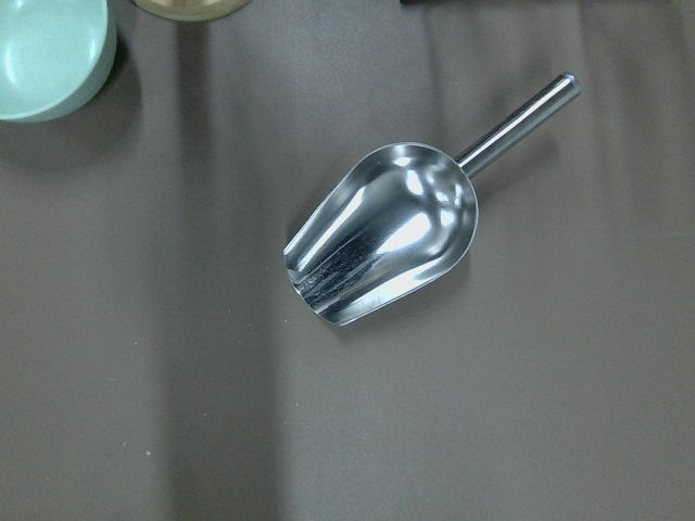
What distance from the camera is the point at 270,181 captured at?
15.21 inches

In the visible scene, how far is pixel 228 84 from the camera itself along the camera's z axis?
0.39 metres

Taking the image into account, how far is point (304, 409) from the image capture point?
1.243 feet

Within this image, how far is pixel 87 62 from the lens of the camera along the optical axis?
0.38m

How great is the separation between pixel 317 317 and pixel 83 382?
0.18 m

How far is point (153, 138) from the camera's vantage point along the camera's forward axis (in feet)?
1.27

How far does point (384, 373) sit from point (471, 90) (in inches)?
8.96

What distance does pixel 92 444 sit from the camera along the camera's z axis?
379 millimetres

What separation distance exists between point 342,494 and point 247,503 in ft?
0.24

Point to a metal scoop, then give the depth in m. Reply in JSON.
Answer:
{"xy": [380, 232], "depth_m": 0.360}

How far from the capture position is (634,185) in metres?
0.38

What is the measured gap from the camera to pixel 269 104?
38.9cm

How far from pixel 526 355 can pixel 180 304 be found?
0.27 metres

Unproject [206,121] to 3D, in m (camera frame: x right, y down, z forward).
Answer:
(-0.110, -0.107, 0.389)

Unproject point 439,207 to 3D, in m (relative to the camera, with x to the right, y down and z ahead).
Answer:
(0.065, -0.036, 0.359)
